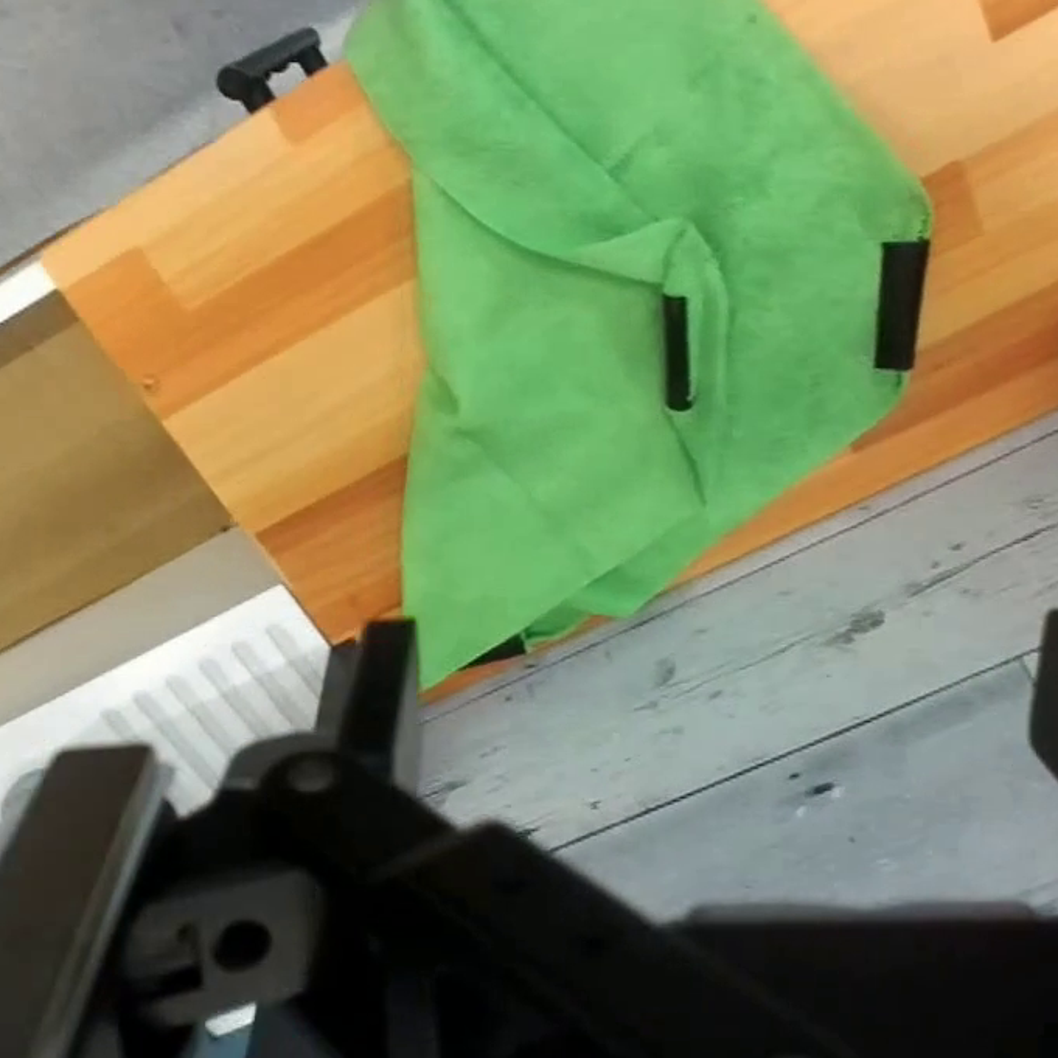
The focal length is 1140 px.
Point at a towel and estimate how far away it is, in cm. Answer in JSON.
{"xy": [542, 418], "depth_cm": 45.2}
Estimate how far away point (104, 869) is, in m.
0.095
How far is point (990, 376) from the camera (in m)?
0.444
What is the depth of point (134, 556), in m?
0.605
